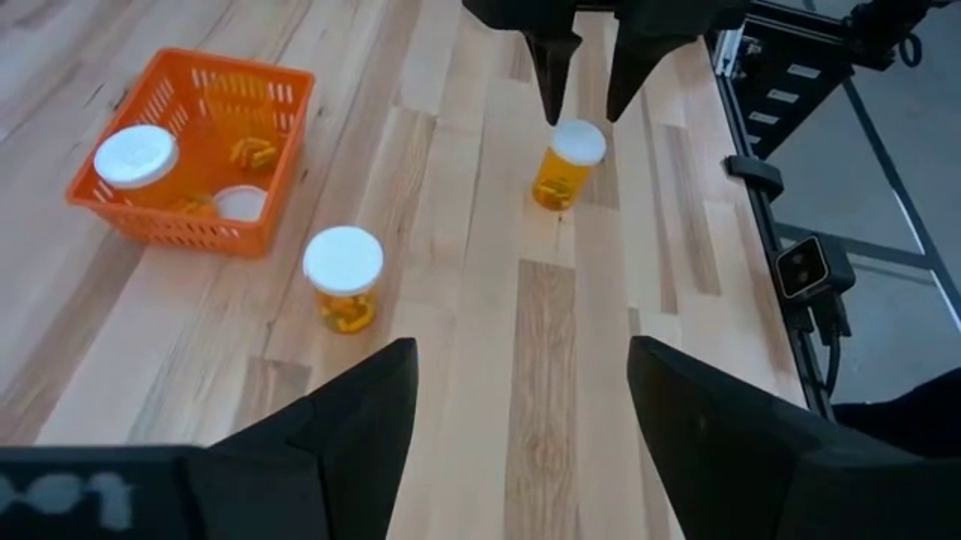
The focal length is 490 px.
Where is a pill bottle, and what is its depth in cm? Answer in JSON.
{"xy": [346, 254], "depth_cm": 28.4}
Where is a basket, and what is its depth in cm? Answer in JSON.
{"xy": [262, 104], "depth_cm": 38.1}
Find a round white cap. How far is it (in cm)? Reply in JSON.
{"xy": [578, 143], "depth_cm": 37.7}
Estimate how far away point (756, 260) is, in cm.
44.0
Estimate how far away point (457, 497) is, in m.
0.29
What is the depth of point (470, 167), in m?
0.43
